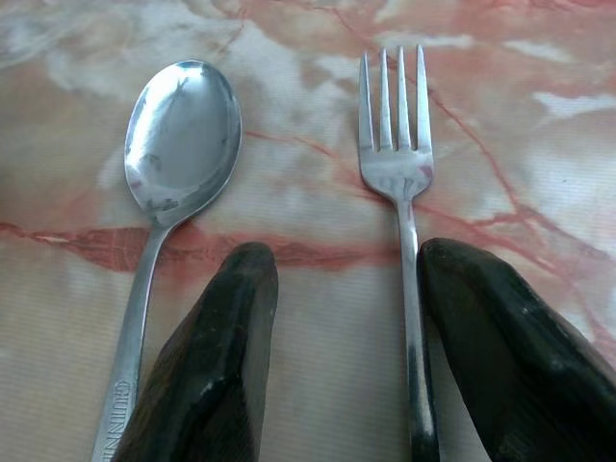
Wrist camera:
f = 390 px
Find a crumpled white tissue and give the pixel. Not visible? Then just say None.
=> None
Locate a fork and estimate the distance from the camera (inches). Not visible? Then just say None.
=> (x=399, y=184), 4.8 inches
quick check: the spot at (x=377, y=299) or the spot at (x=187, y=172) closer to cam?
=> the spot at (x=377, y=299)
